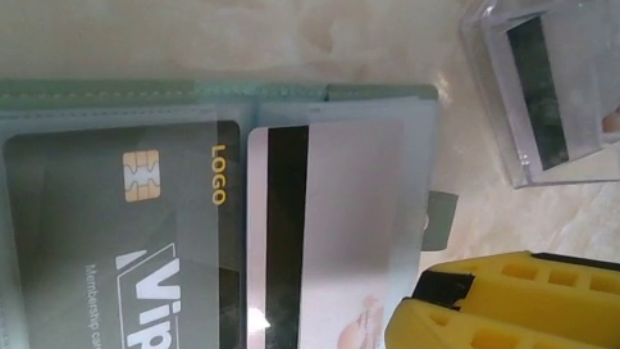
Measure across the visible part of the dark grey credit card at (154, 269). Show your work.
Actual span ≈ 5.3 cm
Endpoints: (20, 274), (241, 266)
Apparent span = √((241 - 20)² + (274 - 266)²) = 221 px
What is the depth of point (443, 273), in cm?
15.1
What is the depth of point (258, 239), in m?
0.137
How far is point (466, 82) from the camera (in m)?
0.205
